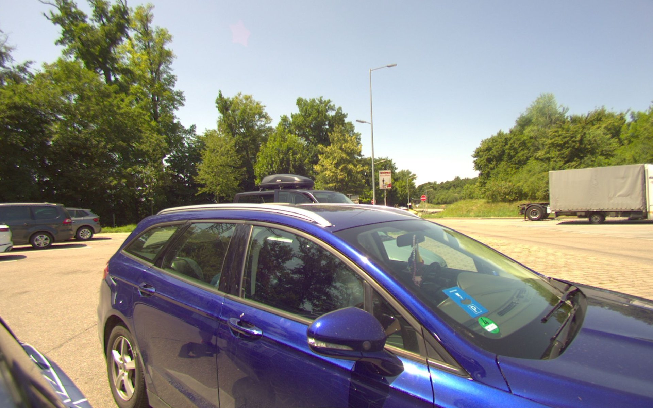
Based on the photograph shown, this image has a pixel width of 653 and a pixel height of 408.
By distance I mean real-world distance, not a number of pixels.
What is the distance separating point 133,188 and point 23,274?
2540 centimetres

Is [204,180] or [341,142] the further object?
[204,180]

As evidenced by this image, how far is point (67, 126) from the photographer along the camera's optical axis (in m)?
26.0

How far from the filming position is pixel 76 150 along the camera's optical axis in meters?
24.7

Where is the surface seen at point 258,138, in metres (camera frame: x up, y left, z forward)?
(9.37, 9.43, 50.86)

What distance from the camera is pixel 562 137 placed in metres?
36.1

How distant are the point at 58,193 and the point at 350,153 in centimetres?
2163

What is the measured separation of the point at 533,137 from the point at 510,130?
3.12 metres

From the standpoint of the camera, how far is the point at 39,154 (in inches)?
888

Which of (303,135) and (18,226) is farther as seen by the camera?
(303,135)

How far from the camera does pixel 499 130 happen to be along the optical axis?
47920mm

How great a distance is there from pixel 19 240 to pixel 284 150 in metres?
24.2

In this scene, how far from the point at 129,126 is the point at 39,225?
17.9 m

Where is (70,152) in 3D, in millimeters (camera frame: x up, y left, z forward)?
(3641, 18795, 25440)

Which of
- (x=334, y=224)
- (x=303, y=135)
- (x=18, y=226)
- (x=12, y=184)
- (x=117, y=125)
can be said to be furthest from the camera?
(x=303, y=135)

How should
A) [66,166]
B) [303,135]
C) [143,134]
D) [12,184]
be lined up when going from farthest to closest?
[303,135] > [143,134] > [66,166] > [12,184]

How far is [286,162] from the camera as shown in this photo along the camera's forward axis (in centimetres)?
3773

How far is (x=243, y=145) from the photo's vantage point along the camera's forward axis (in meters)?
45.9

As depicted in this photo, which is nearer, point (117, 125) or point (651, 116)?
point (117, 125)

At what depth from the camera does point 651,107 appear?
35.1 m

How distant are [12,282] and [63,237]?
7.05 meters

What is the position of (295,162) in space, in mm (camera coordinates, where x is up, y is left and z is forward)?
(4042, 2754, 35186)

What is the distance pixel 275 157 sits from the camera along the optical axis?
114 feet
